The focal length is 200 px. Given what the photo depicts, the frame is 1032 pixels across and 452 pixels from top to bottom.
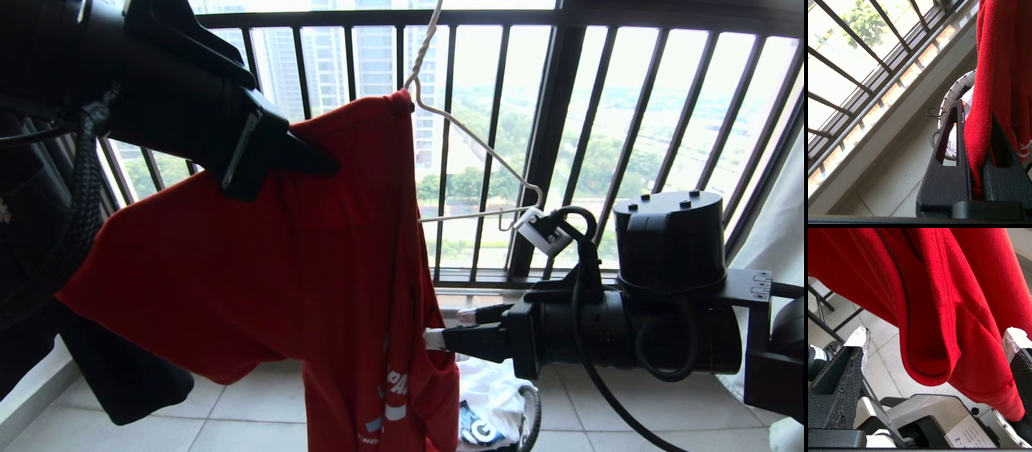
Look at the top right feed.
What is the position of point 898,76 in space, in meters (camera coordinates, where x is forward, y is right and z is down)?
(0.967, -0.095, -0.164)

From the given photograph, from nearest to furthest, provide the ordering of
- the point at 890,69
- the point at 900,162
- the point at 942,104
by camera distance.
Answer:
the point at 942,104
the point at 890,69
the point at 900,162

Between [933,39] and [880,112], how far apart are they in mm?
423

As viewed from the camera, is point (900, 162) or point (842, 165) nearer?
point (842, 165)

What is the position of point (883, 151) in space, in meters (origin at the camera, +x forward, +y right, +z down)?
(1.124, -0.191, 0.211)

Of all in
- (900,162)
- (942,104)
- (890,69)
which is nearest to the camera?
(942,104)

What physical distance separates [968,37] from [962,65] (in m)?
0.175

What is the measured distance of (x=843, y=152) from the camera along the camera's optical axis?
3.124 feet

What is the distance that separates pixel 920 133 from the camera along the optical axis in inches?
45.06

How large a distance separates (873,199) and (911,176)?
0.807 ft

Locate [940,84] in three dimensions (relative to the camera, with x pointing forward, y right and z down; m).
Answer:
(1.113, 0.114, -0.152)

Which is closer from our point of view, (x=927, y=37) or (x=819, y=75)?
(x=819, y=75)

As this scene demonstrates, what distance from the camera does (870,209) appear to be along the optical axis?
110.5 cm

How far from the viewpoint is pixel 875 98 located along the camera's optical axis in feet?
3.151

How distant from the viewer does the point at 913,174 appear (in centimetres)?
108.0

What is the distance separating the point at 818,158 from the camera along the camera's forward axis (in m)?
0.958

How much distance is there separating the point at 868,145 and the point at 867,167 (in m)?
0.171

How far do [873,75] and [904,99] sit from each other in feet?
0.573

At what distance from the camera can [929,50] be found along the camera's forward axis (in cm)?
96.4

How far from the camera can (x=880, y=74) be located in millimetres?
947

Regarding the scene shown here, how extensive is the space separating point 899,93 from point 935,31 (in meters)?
0.344

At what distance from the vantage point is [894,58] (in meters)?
0.949

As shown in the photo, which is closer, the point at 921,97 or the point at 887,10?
the point at 887,10
